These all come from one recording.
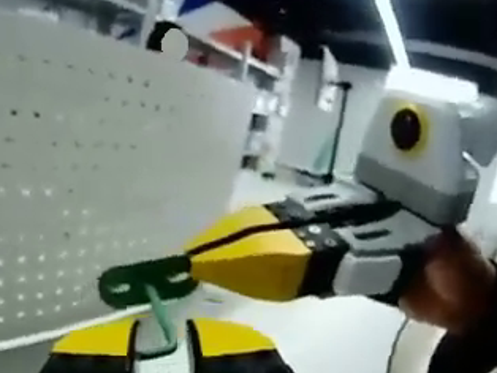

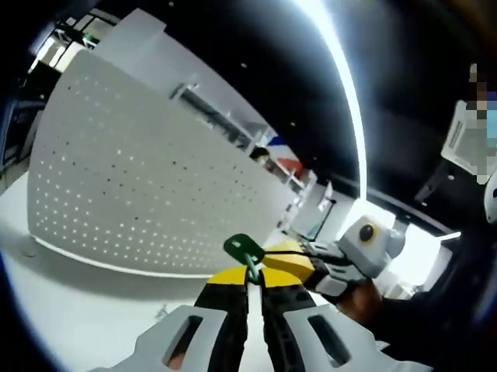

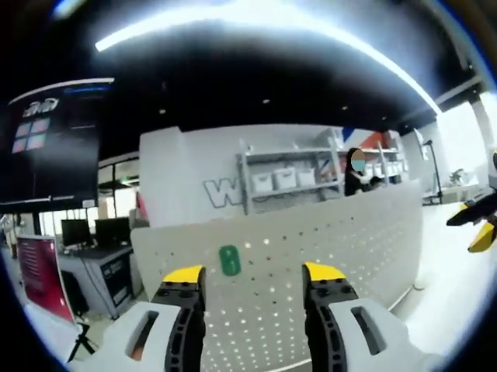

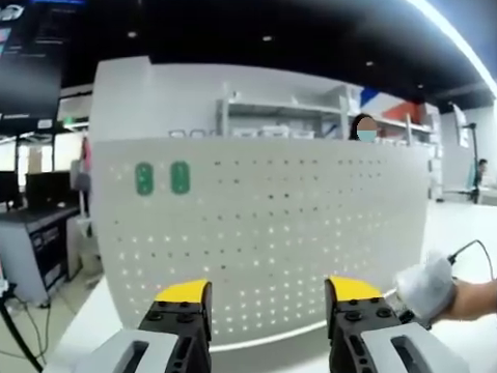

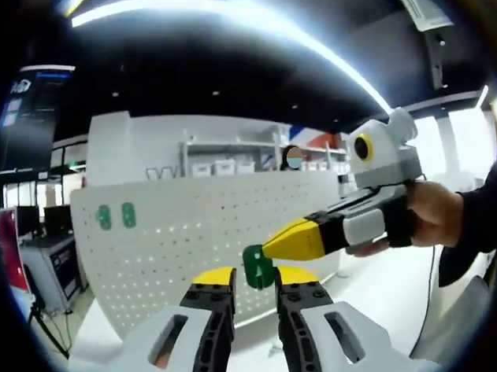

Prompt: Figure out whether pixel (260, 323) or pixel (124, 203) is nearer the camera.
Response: pixel (124, 203)

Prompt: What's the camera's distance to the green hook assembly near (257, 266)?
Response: 11.8 cm

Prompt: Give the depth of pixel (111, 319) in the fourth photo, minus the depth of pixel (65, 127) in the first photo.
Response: 7.8 cm

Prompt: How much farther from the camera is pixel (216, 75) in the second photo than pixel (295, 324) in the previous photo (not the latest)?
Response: 201.2 cm

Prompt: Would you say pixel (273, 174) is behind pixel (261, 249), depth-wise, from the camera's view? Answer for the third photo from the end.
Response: yes

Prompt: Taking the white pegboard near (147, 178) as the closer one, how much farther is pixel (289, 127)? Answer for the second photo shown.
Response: 310.2 cm

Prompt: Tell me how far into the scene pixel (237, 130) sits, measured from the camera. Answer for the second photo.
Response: 262.9 cm

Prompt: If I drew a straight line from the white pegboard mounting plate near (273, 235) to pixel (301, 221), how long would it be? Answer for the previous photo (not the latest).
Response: 5.1 cm

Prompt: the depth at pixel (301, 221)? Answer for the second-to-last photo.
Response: 34.2 cm

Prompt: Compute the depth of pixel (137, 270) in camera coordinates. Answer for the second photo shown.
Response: 28.5 cm

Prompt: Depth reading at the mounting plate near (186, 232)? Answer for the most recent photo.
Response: 28.4 cm

